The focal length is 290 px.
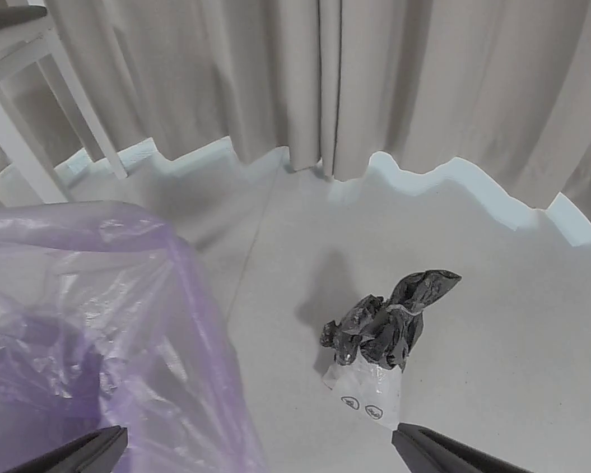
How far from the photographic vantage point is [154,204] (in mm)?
590

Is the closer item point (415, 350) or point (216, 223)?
point (415, 350)

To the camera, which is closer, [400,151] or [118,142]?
[400,151]

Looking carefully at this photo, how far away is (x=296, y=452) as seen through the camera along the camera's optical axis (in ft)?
0.958

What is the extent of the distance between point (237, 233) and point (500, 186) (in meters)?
0.541

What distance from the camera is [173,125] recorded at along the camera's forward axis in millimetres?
597

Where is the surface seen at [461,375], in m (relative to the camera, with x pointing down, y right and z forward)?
(0.182, 0.238, 0.350)

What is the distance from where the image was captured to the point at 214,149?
711mm

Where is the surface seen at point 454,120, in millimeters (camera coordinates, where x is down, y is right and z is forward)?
(-218, 291, 498)

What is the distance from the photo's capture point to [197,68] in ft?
1.789

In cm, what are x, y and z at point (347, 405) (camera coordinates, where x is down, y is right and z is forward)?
(21.1, 7.2, 33.1)

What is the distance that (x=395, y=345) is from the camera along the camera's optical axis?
0.769ft

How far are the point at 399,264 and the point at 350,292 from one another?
0.102m

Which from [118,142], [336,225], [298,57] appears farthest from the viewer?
[118,142]

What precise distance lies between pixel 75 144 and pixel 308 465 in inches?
38.22

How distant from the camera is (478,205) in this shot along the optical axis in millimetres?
566

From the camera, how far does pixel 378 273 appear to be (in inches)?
18.20

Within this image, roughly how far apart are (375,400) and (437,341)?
0.153 meters

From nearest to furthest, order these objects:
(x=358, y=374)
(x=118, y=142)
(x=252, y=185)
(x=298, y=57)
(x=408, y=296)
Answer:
(x=408, y=296)
(x=358, y=374)
(x=298, y=57)
(x=252, y=185)
(x=118, y=142)

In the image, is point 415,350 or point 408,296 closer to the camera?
point 408,296

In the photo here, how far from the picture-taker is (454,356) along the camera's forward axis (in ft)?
1.208

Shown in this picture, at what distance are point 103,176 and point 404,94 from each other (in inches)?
28.78

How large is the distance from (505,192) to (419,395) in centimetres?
47.3
